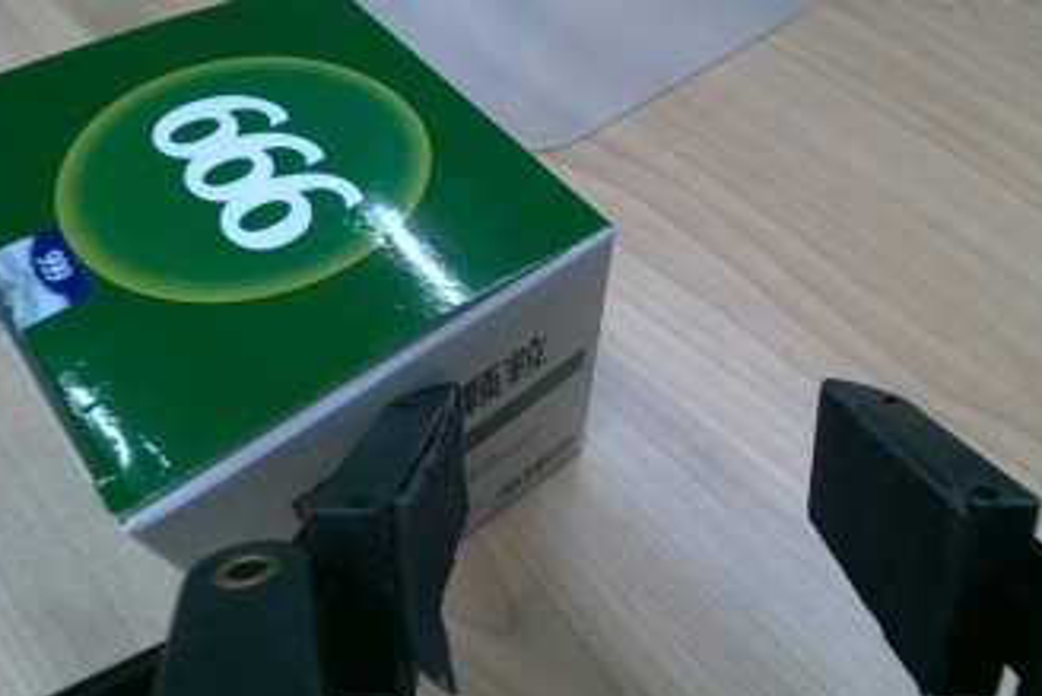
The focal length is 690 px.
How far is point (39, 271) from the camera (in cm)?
8.5
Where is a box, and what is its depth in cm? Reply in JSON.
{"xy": [268, 239], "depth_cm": 9.1}
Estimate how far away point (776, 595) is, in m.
0.156
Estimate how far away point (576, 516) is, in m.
0.162
